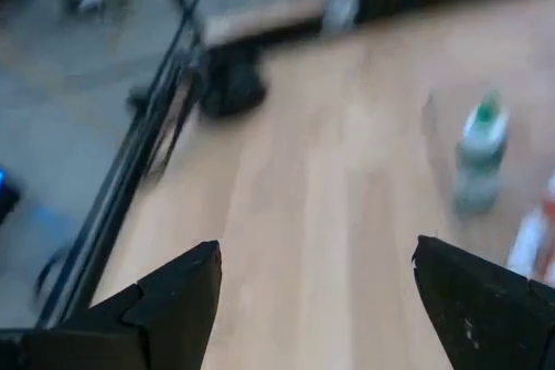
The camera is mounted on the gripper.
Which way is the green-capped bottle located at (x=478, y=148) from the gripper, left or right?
Right
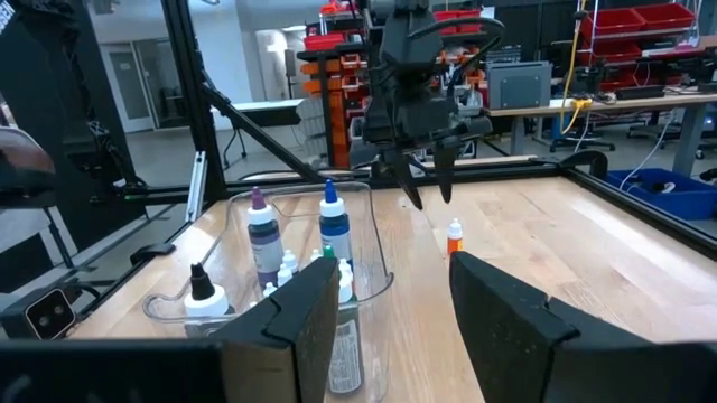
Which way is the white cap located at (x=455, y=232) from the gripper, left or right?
Right
